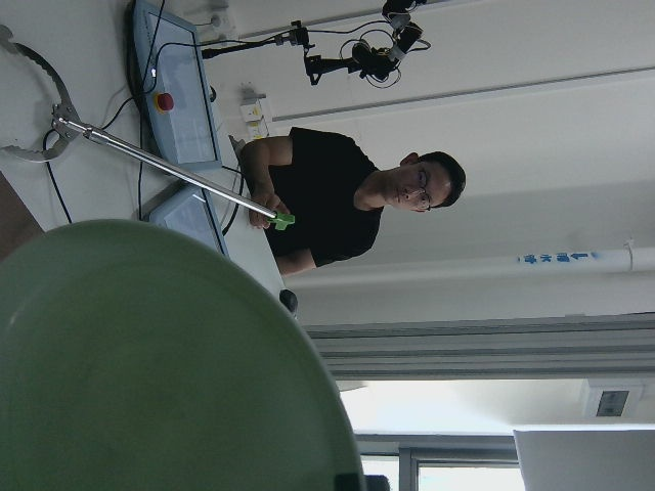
Q: How far is the reaching stick @ (173, 169) from where the picture was taken in inches? Digits only.
A: 32.9
Q: Checking: how far is the surface at (206, 472) from my camera right now in inches? Digits only.
A: 7.6
Q: Estimate, in the real 3D scene, the distance from the surface at (195, 143) to the reaching stick @ (173, 169). Give it in inches. Digits only.
A: 5.4
Q: what is distance of the surface at (64, 439) to the camera
Give it in inches. Digits only.
A: 7.5
Q: Range to the surface at (303, 157) in inches? Digits only.
A: 54.7
Q: What's the camera's distance to the surface at (595, 357) in inches? Digits only.
A: 19.1
